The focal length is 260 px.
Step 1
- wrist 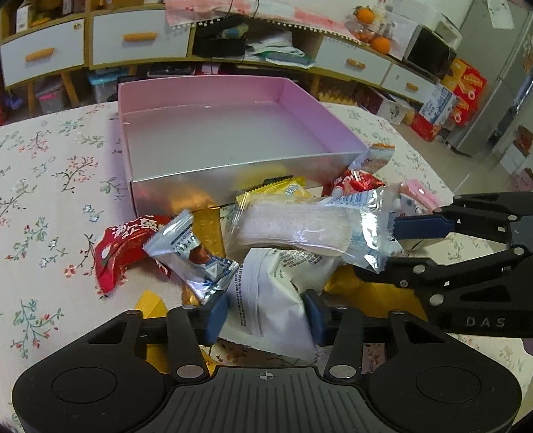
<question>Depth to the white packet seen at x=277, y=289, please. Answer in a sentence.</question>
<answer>The distance from the camera to the white packet seen at x=277, y=289 is 121 mm.</answer>
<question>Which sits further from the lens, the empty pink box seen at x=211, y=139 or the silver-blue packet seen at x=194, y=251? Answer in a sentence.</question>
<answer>Of the silver-blue packet seen at x=194, y=251 and the empty pink box seen at x=211, y=139, the one farther from the camera is the empty pink box.</answer>
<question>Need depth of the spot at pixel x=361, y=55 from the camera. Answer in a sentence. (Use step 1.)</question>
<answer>The spot at pixel x=361, y=55 appears at a camera distance of 1026 mm.</answer>
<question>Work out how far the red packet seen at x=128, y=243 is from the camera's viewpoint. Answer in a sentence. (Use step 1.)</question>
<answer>Relative to the camera, the red packet seen at x=128, y=243 sits at a depth of 150 mm.</answer>
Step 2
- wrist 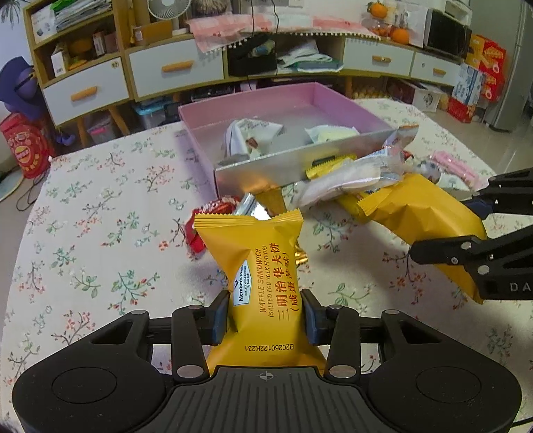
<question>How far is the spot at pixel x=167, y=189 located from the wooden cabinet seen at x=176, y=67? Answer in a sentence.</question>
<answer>The distance of the spot at pixel x=167, y=189 from the wooden cabinet seen at x=176, y=67 is about 813 mm.</answer>
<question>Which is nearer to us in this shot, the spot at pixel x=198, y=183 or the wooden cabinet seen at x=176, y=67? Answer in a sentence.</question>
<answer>The nearer to the camera, of the spot at pixel x=198, y=183 and the wooden cabinet seen at x=176, y=67, is the spot at pixel x=198, y=183.</answer>
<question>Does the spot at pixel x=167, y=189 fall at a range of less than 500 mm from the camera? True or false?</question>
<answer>True.</answer>
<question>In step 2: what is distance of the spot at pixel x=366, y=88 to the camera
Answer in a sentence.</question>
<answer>Relative to the camera, the spot at pixel x=366, y=88 sits at a depth of 1322 mm.</answer>
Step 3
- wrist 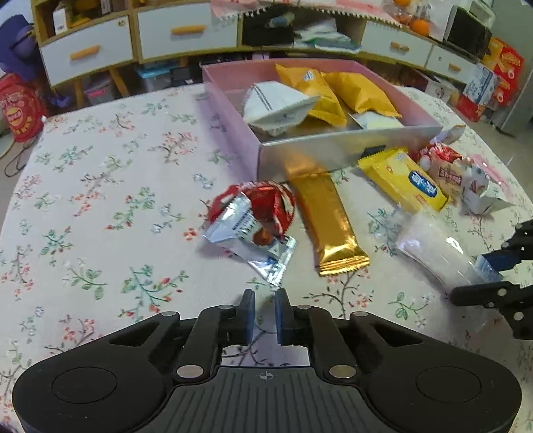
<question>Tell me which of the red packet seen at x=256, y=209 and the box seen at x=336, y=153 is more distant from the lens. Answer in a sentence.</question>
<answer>Of the two, the red packet seen at x=256, y=209 and the box seen at x=336, y=153, the farther is the box.</answer>
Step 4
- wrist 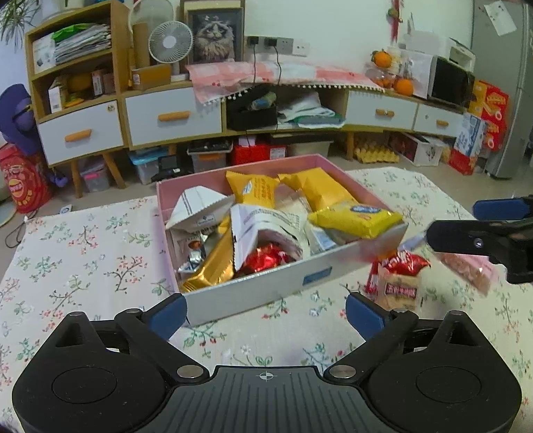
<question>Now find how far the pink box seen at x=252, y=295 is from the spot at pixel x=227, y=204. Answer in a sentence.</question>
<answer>The Euclidean distance from the spot at pixel x=227, y=204 to the pink box seen at x=252, y=295 measures 106 mm.</answer>
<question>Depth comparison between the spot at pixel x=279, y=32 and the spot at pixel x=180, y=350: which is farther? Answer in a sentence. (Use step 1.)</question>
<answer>Of the spot at pixel x=279, y=32 and the spot at pixel x=180, y=350, the more remote from the camera is the spot at pixel x=279, y=32.</answer>
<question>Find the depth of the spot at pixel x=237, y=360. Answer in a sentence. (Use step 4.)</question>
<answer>The estimated depth of the spot at pixel x=237, y=360 from the camera is 186 mm.</answer>
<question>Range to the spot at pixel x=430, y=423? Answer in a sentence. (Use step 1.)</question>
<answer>Measured from the camera, the spot at pixel x=430, y=423 is 33 mm away.</answer>
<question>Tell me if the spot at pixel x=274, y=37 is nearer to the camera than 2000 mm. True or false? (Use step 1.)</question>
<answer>True.</answer>
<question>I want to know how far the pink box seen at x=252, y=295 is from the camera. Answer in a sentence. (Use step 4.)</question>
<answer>In camera coordinates, the pink box seen at x=252, y=295 has a depth of 213 mm.</answer>
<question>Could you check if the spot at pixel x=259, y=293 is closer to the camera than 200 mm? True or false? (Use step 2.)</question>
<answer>True.</answer>
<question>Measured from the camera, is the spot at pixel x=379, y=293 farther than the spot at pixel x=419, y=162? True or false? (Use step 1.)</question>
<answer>False.</answer>
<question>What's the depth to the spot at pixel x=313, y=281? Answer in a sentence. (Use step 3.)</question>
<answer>The camera is separated from the spot at pixel x=313, y=281 by 177 mm.</answer>
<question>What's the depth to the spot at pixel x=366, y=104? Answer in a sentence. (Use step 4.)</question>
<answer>As far as I can tell, the spot at pixel x=366, y=104 is 1067 mm from the camera.</answer>
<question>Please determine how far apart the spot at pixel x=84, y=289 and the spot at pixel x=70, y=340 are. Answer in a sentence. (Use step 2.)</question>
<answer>The distance from the spot at pixel x=84, y=289 to the spot at pixel x=70, y=340 is 54 mm.</answer>
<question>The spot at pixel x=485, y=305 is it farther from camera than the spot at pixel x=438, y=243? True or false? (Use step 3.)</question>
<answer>False.</answer>
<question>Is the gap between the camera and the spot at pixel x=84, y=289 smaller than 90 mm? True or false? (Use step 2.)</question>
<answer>False.</answer>
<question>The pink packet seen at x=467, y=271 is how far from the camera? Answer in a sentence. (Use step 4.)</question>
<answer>From where the picture was taken, the pink packet seen at x=467, y=271 is about 250 mm away.</answer>
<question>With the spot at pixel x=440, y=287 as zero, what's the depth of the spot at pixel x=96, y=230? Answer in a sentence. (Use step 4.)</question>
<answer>The difference in camera distance, the spot at pixel x=96, y=230 minus the spot at pixel x=440, y=287, is 64 mm.</answer>
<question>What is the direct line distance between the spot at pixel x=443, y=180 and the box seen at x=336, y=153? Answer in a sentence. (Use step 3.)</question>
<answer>Taking depth into account, the spot at pixel x=443, y=180 and the box seen at x=336, y=153 are 124 mm apart.</answer>
